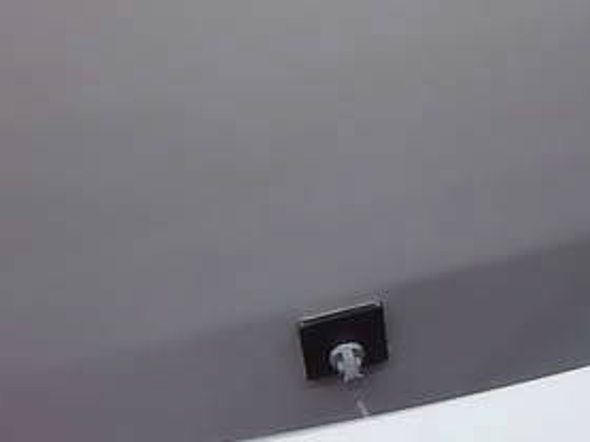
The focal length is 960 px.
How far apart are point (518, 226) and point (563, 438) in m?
0.47

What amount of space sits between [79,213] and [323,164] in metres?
0.21

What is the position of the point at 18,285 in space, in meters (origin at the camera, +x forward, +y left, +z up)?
(0.863, 0.236, -0.055)

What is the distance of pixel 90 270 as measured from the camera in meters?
0.87

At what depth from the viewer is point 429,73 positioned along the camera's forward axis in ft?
2.63

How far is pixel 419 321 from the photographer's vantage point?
1.00 meters

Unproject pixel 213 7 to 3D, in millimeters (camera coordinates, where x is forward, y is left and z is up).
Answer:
(727, 61, 161)

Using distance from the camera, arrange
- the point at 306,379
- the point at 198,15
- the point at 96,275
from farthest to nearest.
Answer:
the point at 306,379, the point at 96,275, the point at 198,15

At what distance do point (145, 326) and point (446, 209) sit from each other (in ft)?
1.00

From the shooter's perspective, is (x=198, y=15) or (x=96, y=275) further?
(x=96, y=275)

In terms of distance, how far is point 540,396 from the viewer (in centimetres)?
51.5

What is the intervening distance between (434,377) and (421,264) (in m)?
0.17

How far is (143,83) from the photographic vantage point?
75.7 cm

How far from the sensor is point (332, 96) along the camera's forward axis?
798 millimetres

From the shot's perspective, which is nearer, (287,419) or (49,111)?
(49,111)

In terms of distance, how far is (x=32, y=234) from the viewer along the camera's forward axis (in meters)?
0.83

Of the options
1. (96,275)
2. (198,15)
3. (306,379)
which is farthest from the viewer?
(306,379)

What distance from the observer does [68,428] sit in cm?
99.7

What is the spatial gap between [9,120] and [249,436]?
47.3cm

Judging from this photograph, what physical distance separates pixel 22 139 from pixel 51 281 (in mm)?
152

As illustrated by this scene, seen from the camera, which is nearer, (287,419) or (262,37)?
(262,37)

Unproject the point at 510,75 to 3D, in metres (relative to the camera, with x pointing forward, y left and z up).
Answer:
(0.818, -0.187, 0.126)

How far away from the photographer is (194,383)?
99.6cm
